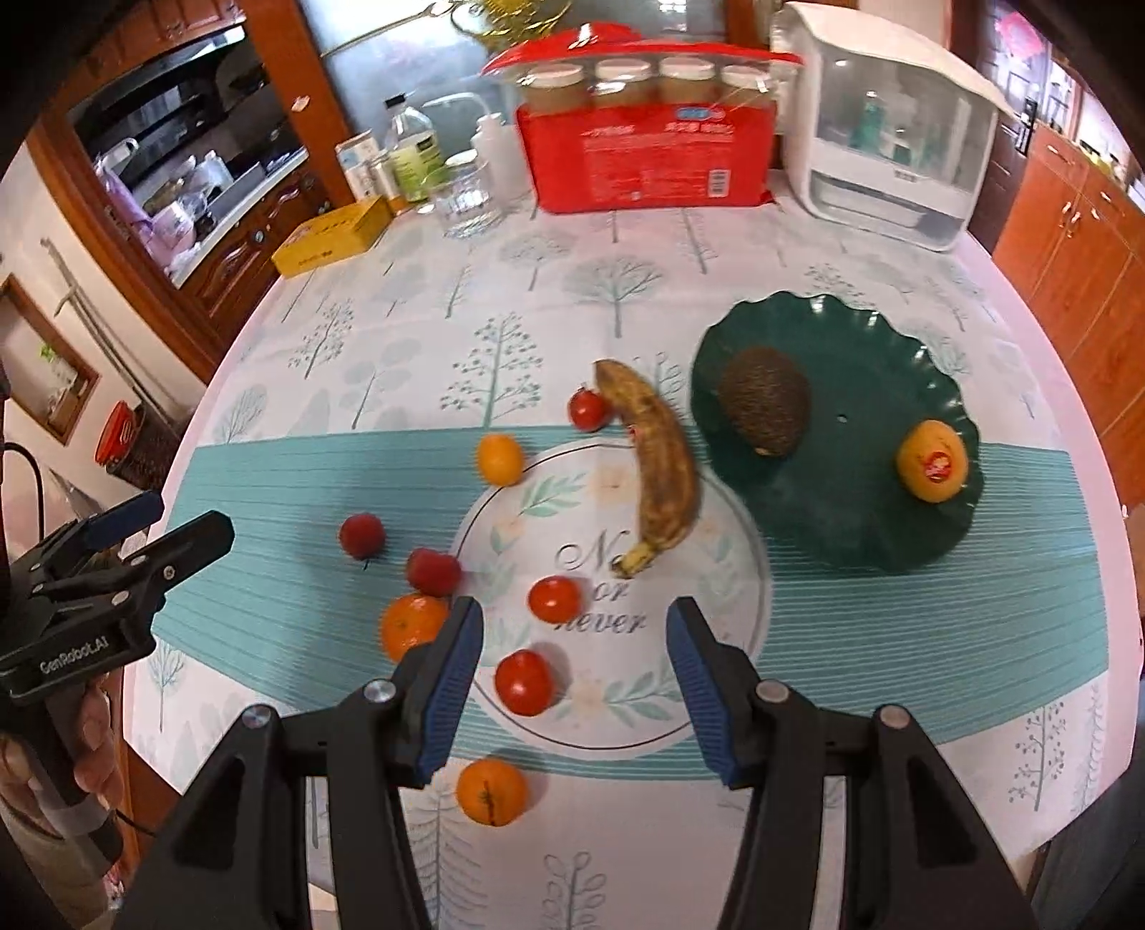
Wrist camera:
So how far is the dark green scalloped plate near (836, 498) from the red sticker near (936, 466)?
Approximately 7.4 cm.

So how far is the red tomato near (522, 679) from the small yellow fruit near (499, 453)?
Approximately 14.0 cm.

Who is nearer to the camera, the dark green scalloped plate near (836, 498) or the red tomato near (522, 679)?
The red tomato.

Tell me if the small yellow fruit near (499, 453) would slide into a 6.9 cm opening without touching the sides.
Yes.

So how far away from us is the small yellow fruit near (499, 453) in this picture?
Approximately 27.7 cm.

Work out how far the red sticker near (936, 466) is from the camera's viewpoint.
Approximately 20.3 cm.

